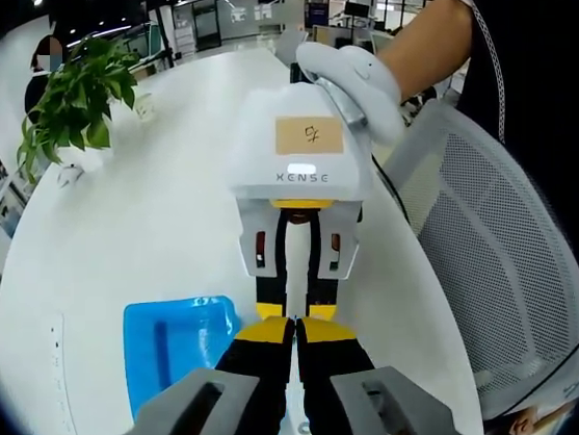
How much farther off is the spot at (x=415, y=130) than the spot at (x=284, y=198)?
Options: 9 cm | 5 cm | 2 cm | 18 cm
18 cm
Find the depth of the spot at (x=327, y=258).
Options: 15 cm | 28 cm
15 cm
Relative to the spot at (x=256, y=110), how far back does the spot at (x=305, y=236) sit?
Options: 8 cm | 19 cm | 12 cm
19 cm
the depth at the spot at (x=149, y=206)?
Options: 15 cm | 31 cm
31 cm
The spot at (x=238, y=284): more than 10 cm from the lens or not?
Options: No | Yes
Yes
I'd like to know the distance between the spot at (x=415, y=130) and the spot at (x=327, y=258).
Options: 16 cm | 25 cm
25 cm
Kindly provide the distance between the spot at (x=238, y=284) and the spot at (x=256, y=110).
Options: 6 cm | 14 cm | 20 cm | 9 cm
20 cm
